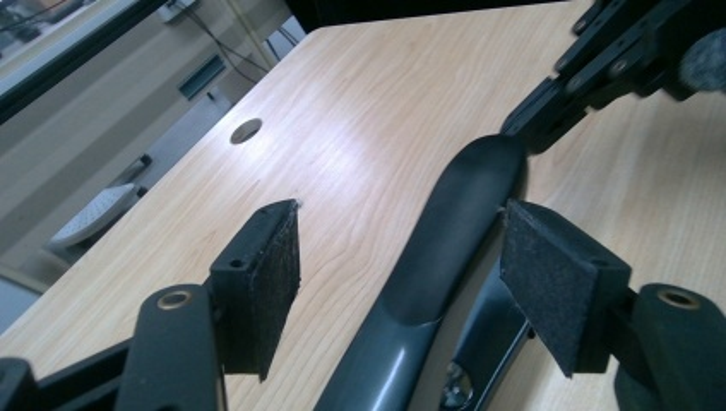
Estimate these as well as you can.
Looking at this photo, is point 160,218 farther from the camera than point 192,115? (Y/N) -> N
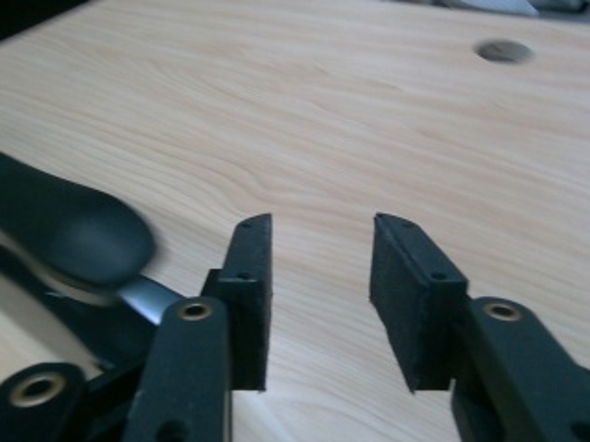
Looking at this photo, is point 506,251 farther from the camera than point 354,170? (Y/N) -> N
